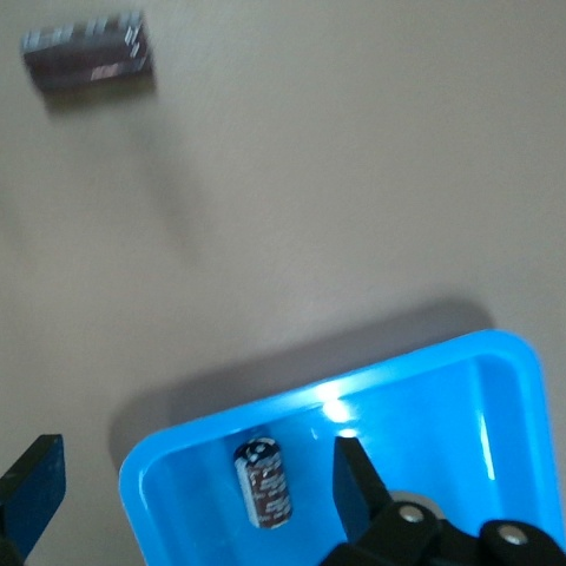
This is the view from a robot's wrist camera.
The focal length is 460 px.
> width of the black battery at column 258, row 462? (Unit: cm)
Roughly 2.7cm.
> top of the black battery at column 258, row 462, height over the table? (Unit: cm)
Its top is 3.1cm up.
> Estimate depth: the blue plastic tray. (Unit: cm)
About 31.1cm from the camera.
